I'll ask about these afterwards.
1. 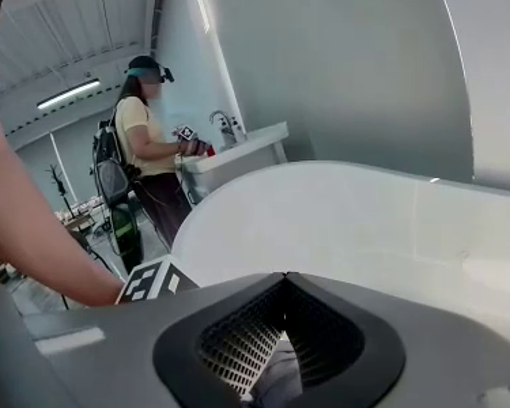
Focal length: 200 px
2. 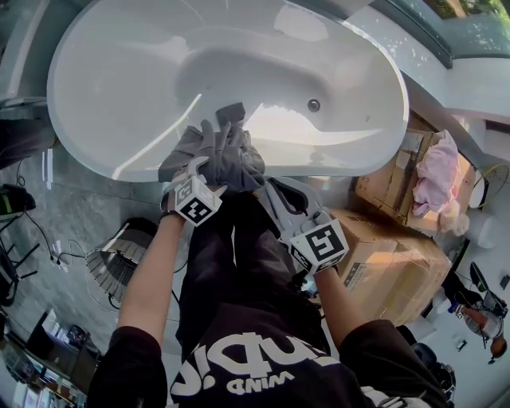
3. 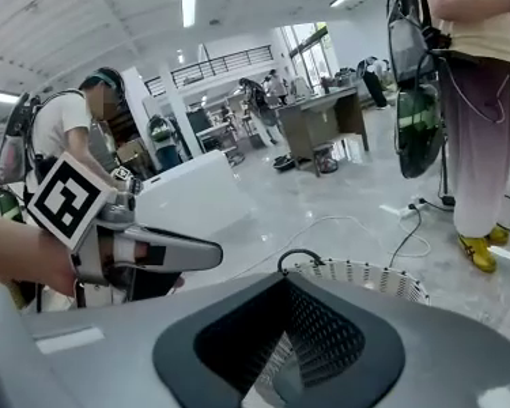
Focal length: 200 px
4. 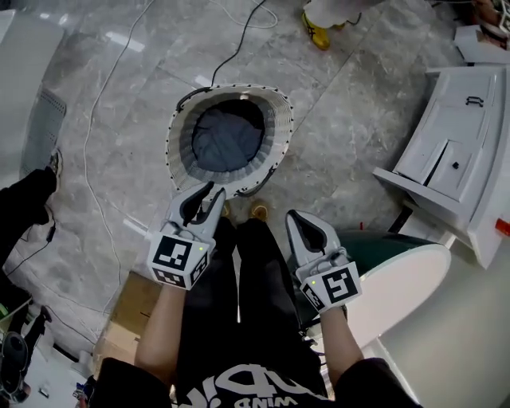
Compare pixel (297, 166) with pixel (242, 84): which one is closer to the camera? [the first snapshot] Pixel (297, 166) is nearer.
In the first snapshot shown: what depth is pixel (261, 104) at Estimated at 132.4 centimetres.
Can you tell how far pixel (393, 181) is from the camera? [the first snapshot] It's roughly 57.9 centimetres from the lens.
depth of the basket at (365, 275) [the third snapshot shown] The basket at (365, 275) sits about 45.0 centimetres away.
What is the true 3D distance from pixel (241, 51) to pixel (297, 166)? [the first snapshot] Close to 104.1 centimetres.
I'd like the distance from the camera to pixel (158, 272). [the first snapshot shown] Around 20.2 centimetres.
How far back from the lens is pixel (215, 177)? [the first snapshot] It's about 90.4 centimetres away.
